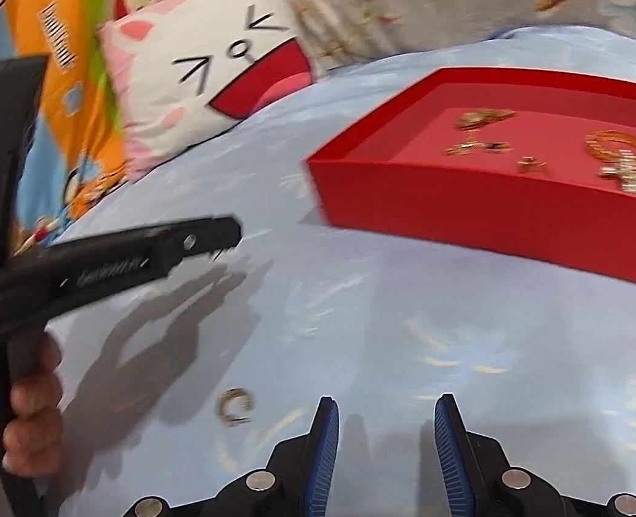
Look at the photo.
Query: Point (x=366, y=109) farther than point (x=198, y=205) by? Report lengths in cm.
Result: 7.3 centimetres
Query: Point (x=321, y=249) further away than point (x=130, y=211)?
Result: No
Query: Straight-line distance, point (x=155, y=473) to point (x=198, y=205)? Report lengths in cm.
Result: 27.2 centimetres
